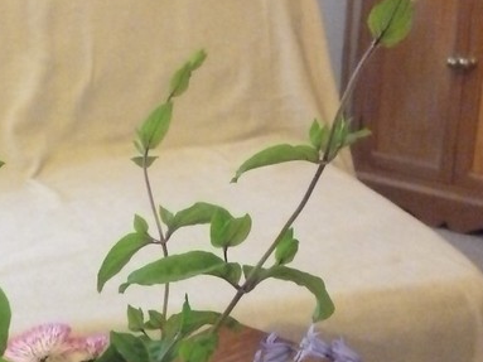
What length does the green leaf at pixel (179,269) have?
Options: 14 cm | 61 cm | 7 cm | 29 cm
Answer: 7 cm
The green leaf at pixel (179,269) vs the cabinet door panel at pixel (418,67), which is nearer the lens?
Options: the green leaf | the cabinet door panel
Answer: the green leaf
